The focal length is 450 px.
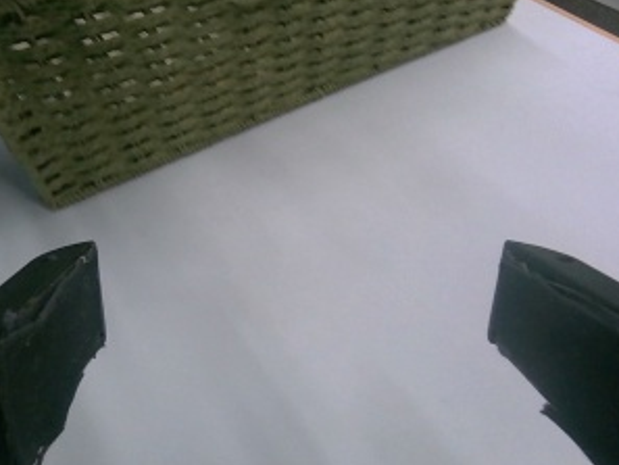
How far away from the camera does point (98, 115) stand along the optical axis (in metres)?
0.225

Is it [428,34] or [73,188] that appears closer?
[73,188]

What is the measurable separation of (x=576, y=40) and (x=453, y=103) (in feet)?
0.431

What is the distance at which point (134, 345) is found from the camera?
211 mm

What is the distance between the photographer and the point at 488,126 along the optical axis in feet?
1.030

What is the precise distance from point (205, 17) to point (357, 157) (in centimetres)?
12.2

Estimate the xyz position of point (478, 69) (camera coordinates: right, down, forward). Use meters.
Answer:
(0.122, -0.119, 0.348)

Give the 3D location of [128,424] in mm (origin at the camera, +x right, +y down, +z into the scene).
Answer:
(-80, 85, 191)

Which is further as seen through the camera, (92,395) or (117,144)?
(117,144)

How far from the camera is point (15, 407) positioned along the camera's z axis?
5.9 centimetres

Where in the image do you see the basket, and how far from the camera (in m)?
(234, 80), 0.263 m

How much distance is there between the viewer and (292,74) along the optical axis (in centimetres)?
28.8

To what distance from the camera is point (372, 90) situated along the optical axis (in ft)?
1.077

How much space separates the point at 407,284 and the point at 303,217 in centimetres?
6.7

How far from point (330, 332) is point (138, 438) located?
99 mm

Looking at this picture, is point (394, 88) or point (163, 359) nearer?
point (163, 359)

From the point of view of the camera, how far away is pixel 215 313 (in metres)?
0.224

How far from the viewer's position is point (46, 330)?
6.7 cm
